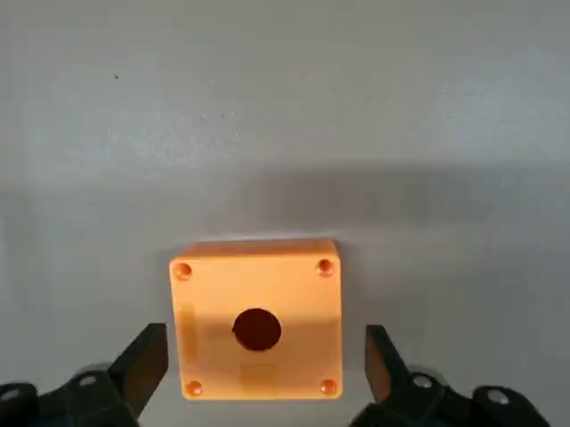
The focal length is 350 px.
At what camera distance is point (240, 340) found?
160 millimetres

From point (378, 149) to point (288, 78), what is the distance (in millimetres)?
58

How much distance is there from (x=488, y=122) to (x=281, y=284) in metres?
0.13

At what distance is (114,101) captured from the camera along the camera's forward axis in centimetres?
17.5

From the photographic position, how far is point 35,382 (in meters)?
0.20

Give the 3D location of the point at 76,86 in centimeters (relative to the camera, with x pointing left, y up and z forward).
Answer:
(10.7, 6.7, 17.5)

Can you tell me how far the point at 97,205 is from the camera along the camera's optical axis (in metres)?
0.18

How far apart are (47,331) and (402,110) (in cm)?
22.9

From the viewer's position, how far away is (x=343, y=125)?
17.5 centimetres

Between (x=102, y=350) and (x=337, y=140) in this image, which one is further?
(x=102, y=350)

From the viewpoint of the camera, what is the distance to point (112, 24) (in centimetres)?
17.0

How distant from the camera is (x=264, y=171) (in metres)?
0.18

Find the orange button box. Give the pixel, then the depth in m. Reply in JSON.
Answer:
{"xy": [256, 316], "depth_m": 0.162}

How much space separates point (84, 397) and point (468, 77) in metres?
0.20

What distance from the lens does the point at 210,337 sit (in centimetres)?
15.9

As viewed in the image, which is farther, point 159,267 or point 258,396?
point 159,267

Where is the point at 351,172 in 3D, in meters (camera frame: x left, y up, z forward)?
(-0.033, 0.024, 0.178)
